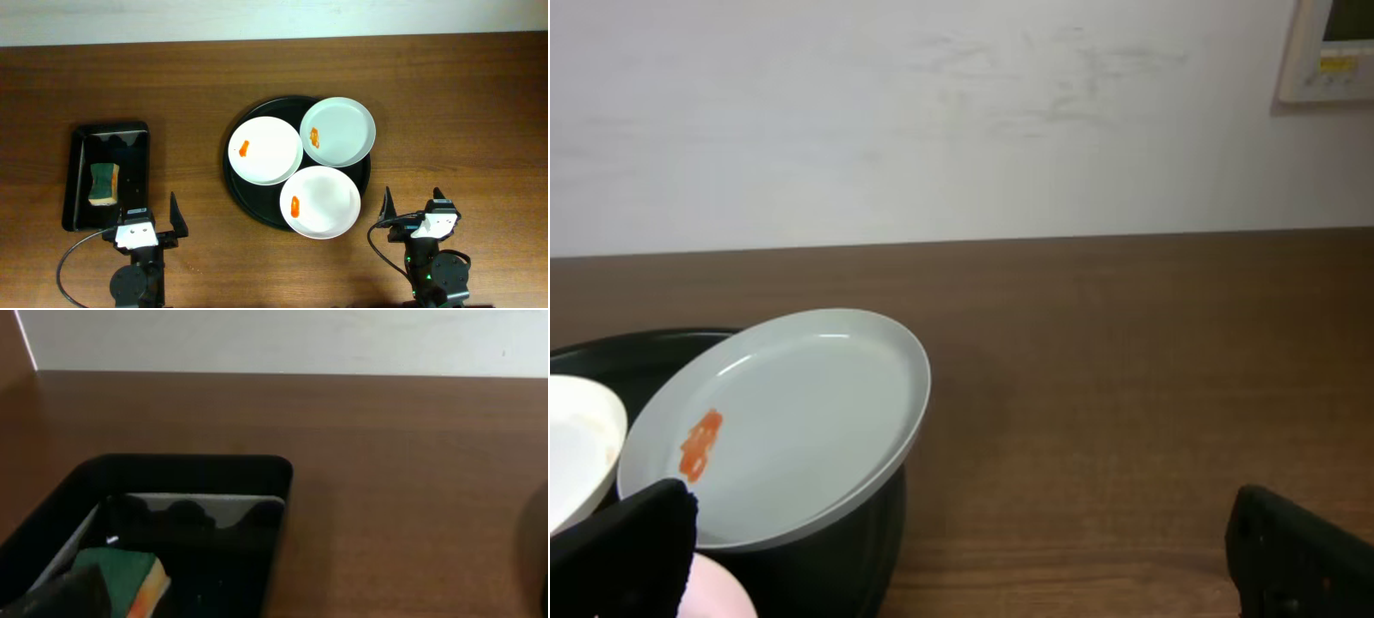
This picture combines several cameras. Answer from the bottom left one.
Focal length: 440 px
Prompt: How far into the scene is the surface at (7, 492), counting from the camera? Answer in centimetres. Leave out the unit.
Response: 45.3

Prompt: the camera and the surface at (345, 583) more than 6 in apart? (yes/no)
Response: yes

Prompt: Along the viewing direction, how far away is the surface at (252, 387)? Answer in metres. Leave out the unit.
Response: 0.606

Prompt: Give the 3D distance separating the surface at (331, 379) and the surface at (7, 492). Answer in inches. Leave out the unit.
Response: 15.3

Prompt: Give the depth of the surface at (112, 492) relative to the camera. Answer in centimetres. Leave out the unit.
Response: 42.1

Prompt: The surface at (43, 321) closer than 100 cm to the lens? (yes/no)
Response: yes

